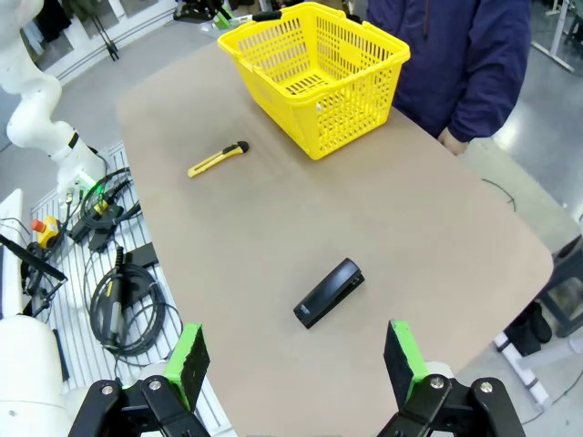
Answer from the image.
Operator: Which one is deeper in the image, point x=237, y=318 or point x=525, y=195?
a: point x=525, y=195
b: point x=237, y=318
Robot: a
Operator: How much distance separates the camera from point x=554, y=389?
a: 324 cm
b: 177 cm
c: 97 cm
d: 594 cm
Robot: c
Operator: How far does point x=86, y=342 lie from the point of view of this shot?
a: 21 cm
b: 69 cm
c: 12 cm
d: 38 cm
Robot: b
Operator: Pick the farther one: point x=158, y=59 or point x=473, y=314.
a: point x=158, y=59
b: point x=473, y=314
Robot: a
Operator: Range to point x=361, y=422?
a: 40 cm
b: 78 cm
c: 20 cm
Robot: a
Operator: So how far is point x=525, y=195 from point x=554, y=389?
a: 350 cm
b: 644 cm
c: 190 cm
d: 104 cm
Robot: d
